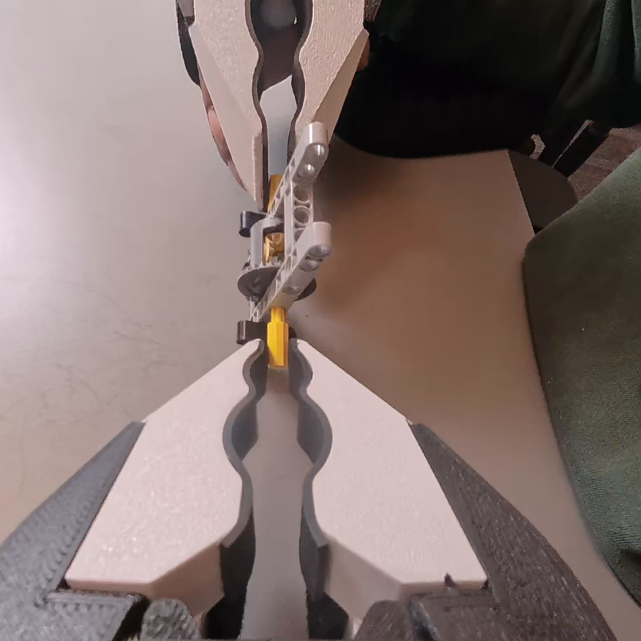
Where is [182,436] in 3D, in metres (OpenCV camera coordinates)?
(-0.030, 0.026, 0.087)

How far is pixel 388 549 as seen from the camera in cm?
6.5

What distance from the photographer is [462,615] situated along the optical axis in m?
0.056

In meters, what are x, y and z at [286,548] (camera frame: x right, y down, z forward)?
(-0.014, 0.091, 0.156)

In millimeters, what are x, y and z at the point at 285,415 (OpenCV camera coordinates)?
(-17, 45, 187)

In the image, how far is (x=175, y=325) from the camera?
0.642 ft

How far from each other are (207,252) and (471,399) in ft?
0.510

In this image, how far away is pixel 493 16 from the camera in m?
0.304

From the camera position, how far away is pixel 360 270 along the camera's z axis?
0.819ft

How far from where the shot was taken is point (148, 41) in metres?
0.307

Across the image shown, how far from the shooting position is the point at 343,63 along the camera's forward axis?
0.553 feet

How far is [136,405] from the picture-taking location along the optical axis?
0.555 feet

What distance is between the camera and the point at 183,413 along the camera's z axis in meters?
0.094
